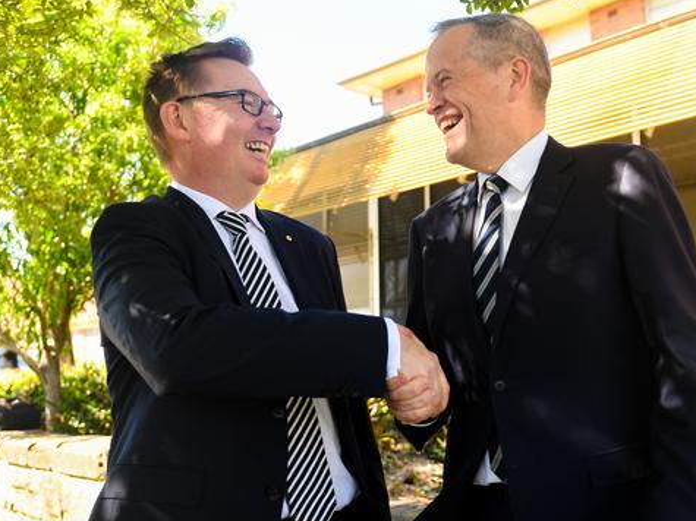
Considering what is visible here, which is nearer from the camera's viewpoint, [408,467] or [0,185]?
[408,467]

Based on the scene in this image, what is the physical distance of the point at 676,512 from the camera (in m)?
1.60

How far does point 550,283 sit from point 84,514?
4944mm

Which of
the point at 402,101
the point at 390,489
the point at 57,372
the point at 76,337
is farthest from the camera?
the point at 76,337

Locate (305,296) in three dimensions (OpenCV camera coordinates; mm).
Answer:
(-128, 108, 2334)

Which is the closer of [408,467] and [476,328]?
[476,328]

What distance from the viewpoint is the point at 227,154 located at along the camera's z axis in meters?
2.37

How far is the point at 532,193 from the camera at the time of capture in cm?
204

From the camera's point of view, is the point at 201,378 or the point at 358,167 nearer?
the point at 201,378

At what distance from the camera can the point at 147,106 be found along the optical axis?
8.29ft

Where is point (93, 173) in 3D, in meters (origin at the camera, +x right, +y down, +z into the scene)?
(-2.95, -1.01, 9.03)

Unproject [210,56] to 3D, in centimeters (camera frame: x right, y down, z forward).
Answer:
(-43, -64, 247)

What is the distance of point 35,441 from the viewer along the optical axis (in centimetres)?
687

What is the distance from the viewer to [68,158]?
350 inches

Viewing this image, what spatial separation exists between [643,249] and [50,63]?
8412 millimetres

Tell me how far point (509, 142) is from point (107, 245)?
1135 millimetres

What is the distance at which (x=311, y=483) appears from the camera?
206 centimetres

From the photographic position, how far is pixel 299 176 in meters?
16.1

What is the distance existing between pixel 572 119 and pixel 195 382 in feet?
33.1

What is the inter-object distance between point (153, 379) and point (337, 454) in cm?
65

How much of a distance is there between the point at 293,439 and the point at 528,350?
67 cm

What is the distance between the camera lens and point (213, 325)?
172 centimetres

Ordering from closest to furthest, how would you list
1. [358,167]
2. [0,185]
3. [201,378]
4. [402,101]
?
[201,378], [0,185], [358,167], [402,101]
